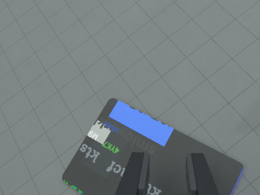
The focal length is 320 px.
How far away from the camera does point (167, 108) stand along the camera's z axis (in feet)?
0.588

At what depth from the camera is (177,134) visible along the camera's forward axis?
0.562 feet

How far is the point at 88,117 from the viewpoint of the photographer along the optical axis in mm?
194

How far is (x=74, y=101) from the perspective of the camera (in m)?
0.202

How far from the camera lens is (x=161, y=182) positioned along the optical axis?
16.6 centimetres

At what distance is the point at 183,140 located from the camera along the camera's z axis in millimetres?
169

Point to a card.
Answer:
(166, 177)
